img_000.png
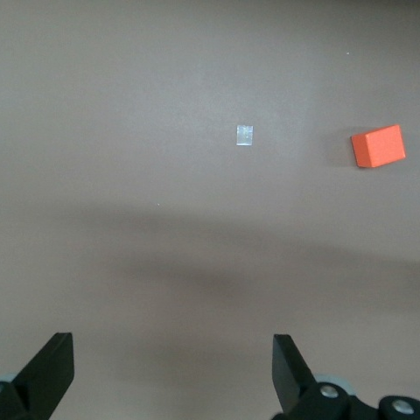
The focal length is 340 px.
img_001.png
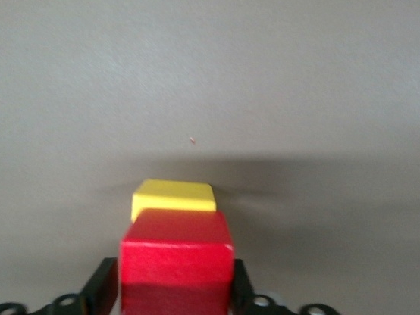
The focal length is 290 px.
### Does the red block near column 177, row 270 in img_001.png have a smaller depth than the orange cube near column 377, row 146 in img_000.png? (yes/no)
yes

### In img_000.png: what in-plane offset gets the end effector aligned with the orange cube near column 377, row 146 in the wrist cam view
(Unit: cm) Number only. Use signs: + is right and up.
(26.6, 12.9)

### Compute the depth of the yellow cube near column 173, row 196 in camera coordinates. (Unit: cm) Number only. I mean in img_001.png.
17.5

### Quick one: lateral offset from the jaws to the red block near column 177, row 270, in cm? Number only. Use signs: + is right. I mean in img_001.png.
0.5

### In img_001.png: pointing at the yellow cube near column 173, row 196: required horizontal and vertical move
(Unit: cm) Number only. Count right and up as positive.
(0.0, 4.1)

